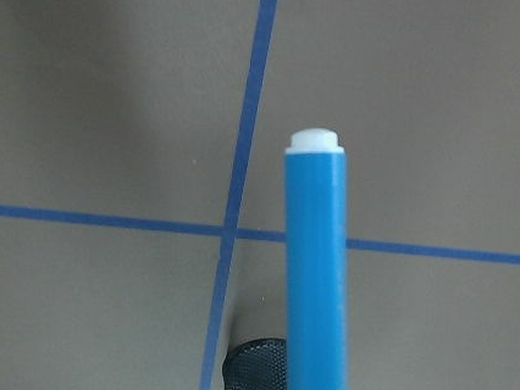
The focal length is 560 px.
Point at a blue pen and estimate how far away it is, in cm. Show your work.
Position in the image: (314, 155)
Opposite edges: (288, 300), (344, 300)
Size in pixels = 344 - 288 = 56 px
Real size ~ 1.3 cm
Distance from the camera = focal length * real size / size in pixels = 560 * 1.3 / 56 = 13.0 cm
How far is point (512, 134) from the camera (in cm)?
38.5
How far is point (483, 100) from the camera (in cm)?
37.0
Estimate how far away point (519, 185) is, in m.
0.41
